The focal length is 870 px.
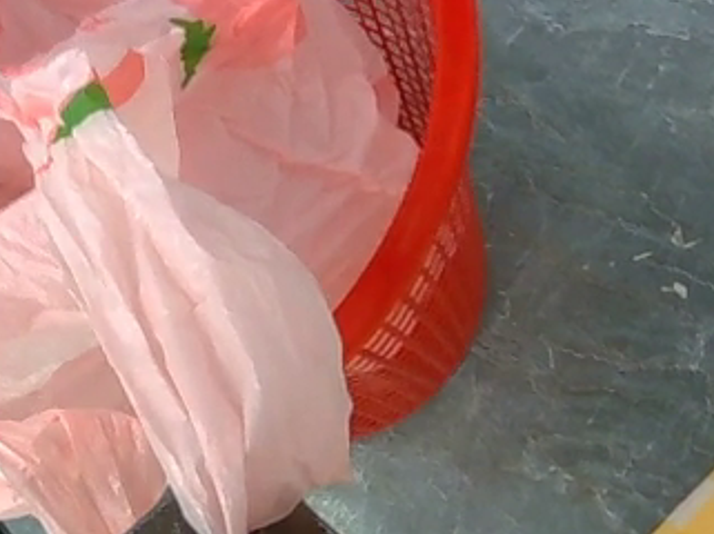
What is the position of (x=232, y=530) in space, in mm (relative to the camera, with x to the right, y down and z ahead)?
(-14, 29, 93)

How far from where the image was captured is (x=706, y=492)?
0.389 metres

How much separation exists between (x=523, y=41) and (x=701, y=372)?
0.198m

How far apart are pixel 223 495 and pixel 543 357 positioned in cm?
35.4

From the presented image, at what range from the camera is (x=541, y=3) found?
49.4cm

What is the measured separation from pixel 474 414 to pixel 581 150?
0.144m

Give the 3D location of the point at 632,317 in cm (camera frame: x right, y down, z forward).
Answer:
(12.9, 2.4, 42.9)

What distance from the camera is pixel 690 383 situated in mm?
412

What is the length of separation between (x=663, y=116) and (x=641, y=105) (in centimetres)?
1.2

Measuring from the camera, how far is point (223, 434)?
0.336 feet

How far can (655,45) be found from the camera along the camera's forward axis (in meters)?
0.466

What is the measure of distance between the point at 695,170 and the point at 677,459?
0.138 metres

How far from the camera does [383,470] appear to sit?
1.456ft

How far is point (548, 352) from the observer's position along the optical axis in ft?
1.432

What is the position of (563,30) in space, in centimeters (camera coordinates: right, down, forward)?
(10.7, -12.4, 48.4)

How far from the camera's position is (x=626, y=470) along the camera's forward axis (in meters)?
0.409

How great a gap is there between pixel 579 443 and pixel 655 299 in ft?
0.252

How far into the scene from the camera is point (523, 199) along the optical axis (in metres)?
0.463
